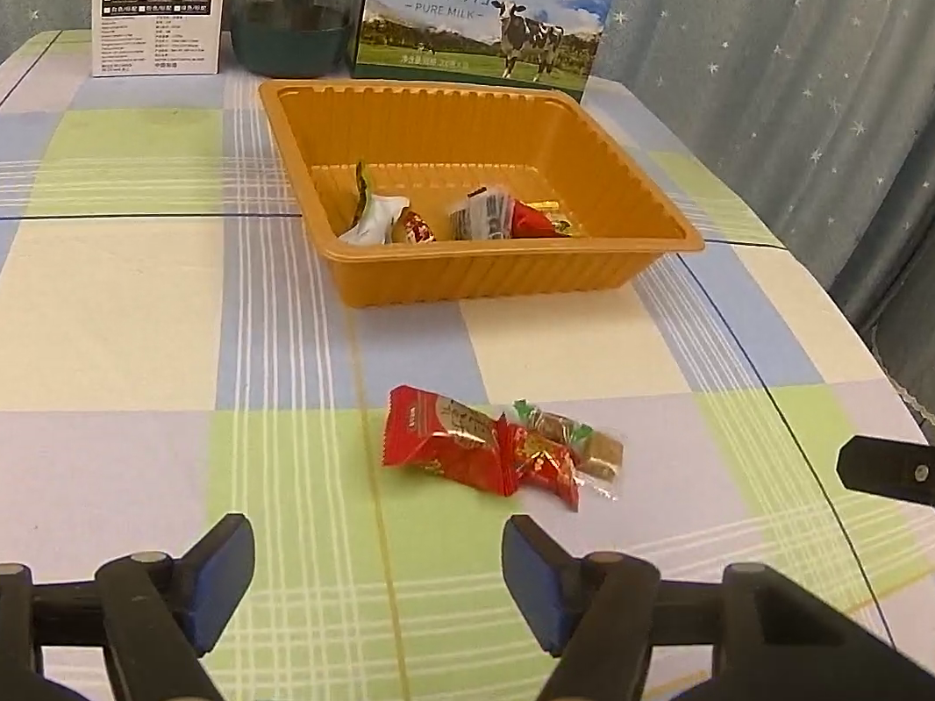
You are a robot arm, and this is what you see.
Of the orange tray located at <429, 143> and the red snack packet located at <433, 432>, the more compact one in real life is the red snack packet.
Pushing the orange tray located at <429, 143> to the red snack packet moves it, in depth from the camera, closer
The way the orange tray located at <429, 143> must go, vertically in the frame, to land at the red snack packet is down.
